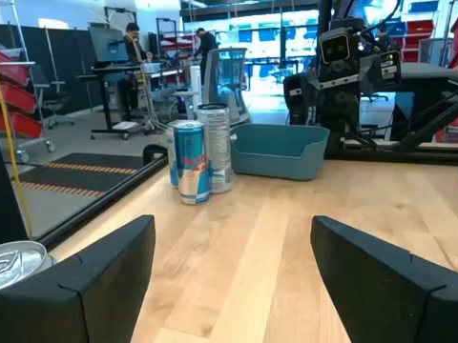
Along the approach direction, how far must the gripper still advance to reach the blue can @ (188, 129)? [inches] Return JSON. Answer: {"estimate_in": 16.7}
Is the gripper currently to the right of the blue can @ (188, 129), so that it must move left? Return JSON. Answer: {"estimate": true}
